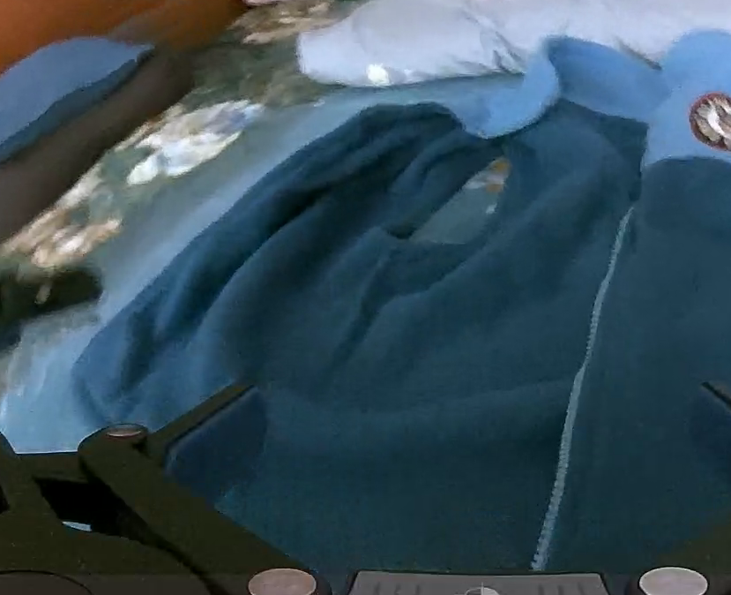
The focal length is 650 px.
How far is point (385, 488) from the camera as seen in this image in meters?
0.287

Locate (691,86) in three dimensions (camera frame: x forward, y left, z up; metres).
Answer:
(0.377, -0.210, 0.137)

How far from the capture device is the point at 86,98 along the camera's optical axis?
834 mm

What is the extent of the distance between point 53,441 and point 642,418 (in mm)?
378

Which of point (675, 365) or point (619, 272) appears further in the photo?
point (619, 272)

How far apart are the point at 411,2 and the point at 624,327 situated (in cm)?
61.4

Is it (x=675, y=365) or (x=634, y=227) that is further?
(x=634, y=227)

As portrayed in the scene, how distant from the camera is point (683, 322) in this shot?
264 millimetres

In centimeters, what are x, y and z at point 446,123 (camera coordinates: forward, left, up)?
(48.2, -5.9, 13.0)

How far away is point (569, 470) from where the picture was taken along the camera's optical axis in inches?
9.38

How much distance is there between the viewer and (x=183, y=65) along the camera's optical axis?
0.956 meters

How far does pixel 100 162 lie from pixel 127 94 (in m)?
0.108

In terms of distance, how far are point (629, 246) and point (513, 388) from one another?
0.101 meters

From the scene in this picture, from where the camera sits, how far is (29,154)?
778mm

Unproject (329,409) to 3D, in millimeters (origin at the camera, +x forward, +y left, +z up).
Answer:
(336, 19, -57)

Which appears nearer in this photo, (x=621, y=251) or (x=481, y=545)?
(x=481, y=545)

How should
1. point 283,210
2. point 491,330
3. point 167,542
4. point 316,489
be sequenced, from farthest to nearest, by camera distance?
point 283,210, point 491,330, point 316,489, point 167,542

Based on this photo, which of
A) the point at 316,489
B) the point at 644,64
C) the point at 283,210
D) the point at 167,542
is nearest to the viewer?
the point at 167,542

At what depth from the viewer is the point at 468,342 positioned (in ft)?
1.127

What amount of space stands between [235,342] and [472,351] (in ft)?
0.472

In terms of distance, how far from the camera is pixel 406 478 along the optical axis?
287 millimetres

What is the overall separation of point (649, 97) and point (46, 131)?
0.734 meters

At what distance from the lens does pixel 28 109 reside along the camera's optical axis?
77.6 cm
